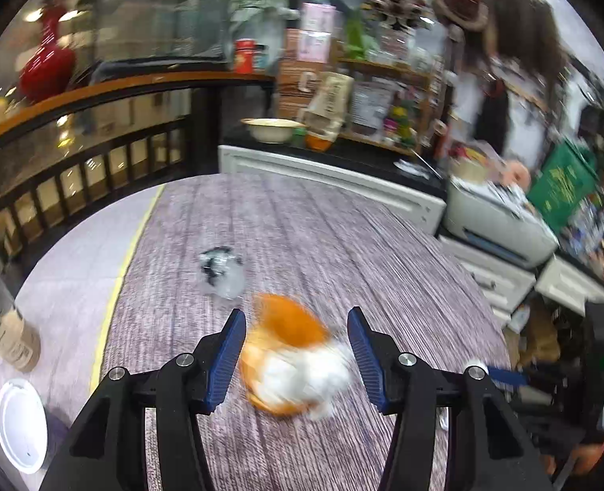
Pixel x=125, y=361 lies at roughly 0.179 m from the camera.
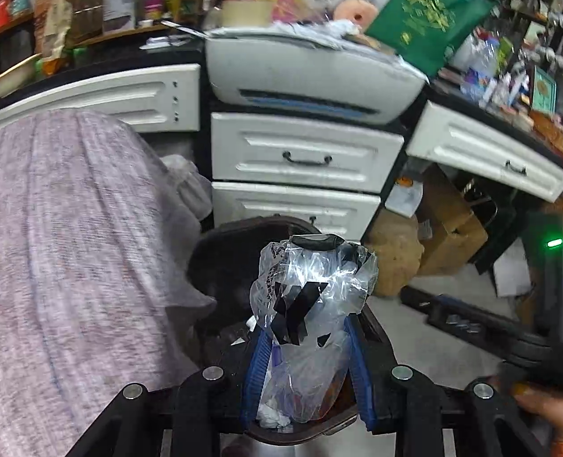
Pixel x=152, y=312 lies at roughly 0.130 m from the camera.
